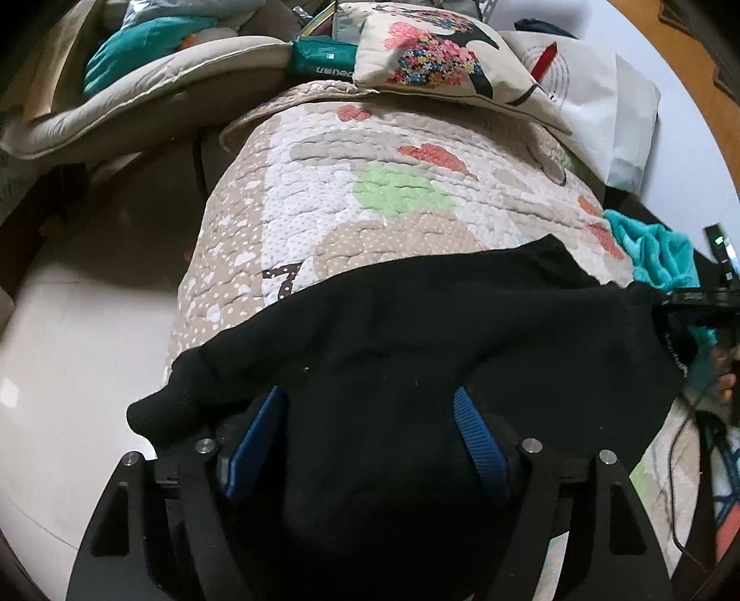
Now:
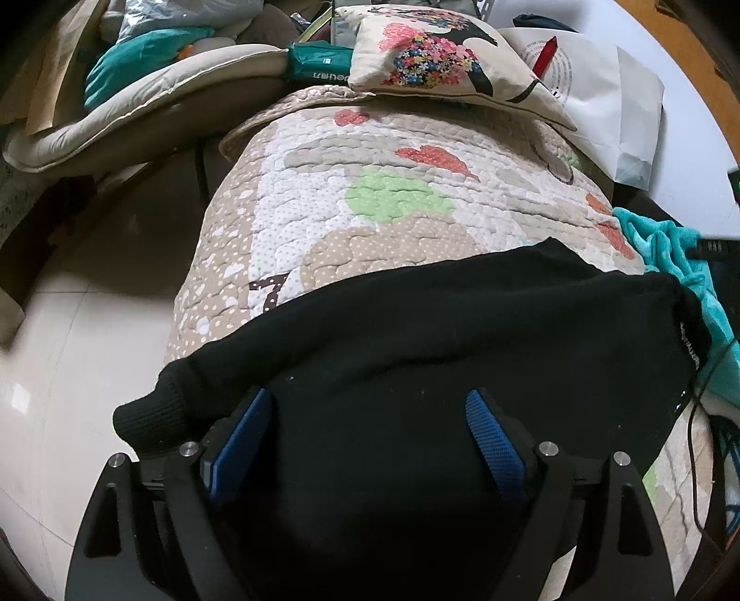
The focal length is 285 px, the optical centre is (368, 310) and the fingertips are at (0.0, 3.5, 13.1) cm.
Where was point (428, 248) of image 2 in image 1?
[433, 243]
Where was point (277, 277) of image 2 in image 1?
[290, 266]
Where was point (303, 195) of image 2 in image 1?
[311, 187]
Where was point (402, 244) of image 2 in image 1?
[409, 238]
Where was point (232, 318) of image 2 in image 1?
[245, 306]
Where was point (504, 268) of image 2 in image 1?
[504, 264]
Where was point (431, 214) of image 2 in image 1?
[434, 211]
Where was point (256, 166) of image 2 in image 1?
[262, 157]
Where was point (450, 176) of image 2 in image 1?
[450, 174]
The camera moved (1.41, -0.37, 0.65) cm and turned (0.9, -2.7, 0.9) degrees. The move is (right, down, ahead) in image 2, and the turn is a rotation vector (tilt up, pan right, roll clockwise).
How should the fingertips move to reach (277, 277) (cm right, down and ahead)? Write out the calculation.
Match in image 1: (290, 266)
Lens distortion: small
With the camera's turn undone = (290, 266) rotated by (-0.9, 2.7, -0.9) degrees = (304, 272)
Shift in x = 304 - 277 = 27 px
Pixels from centre = 304 - 368 = -64 px
Depth = (focal length · move right - pixels from centre · move ahead) / shift = (285 · 1.41 - (-64) · 0.65) / 27 = (401.85 - (-41.6)) / 27 = 443.45 / 27 = 16.4 cm
Right of the camera ≈ -5.5 cm
Down from the camera ≈ -2.0 cm
From the fingertips = (right, down, depth) - fingertips = (-5.5, -2.0, 16.4) - (0.0, 3.5, 13.1) = (-5.5, -5.5, 3.3) cm
Would the fingertips close on that exact spot? no
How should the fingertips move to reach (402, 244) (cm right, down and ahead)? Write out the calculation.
Match in image 1: (409, 238)
Lens distortion: small
With the camera's turn undone = (409, 238) rotated by (-0.9, 2.7, -0.9) degrees = (422, 241)
Shift in x = 422 - 402 = 20 px
Pixels from centre = 422 - 368 = 54 px
Depth = (focal length · move right - pixels from centre · move ahead) / shift = (285 · 1.41 - 54 · 0.65) / 20 = (401.85 - 35.1) / 20 = 366.75 / 20 = 18.3 cm
Right of the camera = (x - centre x) · depth / focal length = (402 - 368) · 18.3 / 285 = 2.2 cm
Down from the camera = (y - centre y) · depth / focal length = (244 - 310) · 18.3 / 285 = -4.2 cm
From the fingertips = (right, down, depth) - fingertips = (2.2, -4.2, 18.3) - (0.0, 3.5, 13.1) = (2.2, -7.7, 5.2) cm
Would the fingertips close on that exact spot? no
